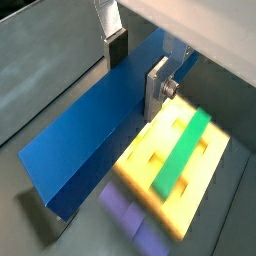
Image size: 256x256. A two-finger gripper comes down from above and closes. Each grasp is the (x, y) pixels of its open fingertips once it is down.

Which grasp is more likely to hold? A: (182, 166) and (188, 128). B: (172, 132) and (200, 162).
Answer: B

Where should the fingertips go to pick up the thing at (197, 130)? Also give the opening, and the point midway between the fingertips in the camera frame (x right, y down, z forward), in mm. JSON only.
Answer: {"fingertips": [[171, 144], [192, 163]], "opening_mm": 59, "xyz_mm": [138, 47, 380]}

